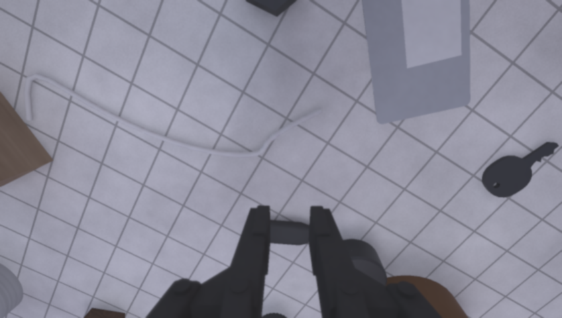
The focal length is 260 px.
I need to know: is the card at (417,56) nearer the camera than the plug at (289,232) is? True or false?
True
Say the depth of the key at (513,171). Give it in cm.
16.4 cm
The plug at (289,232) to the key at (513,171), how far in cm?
14.9 cm
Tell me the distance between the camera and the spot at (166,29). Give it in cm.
14.8 cm
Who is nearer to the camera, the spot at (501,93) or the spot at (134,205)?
The spot at (501,93)
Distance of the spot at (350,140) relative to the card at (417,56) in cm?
6.0 cm
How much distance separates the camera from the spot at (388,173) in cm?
17.1 cm
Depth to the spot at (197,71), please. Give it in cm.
15.5 cm
